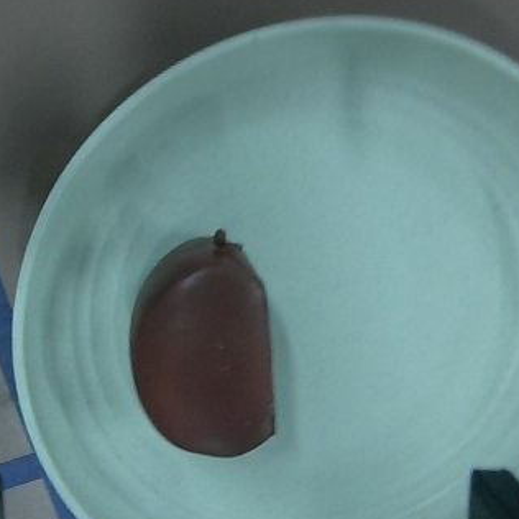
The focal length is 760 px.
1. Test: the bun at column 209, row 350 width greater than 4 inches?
Nope
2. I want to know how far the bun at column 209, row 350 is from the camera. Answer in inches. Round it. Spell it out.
Eight inches
